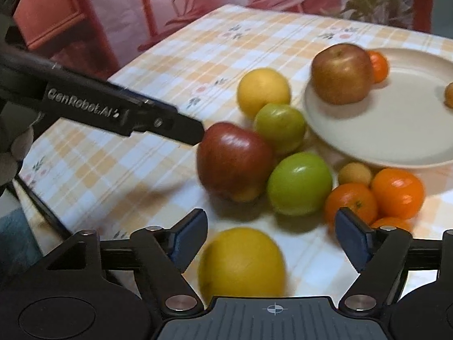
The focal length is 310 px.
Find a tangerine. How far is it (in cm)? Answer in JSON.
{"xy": [399, 192], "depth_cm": 19.7}
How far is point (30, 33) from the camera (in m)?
0.542
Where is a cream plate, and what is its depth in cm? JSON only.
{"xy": [404, 126], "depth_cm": 27.6}
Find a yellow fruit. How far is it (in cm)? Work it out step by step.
Location: (261, 87)
Endpoints: (237, 101), (287, 80)
Size in the image = sqrt((287 - 237)**2 + (101 - 80)**2) = 54 px
Actual size ~ 5.4 cm
Distance from the camera = focal length * actual size / size in the image = 310 * 5.4 / 54 = 31.0 cm
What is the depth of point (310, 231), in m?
0.221
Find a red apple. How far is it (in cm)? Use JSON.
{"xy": [236, 161], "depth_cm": 21.8}
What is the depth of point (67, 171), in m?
0.333
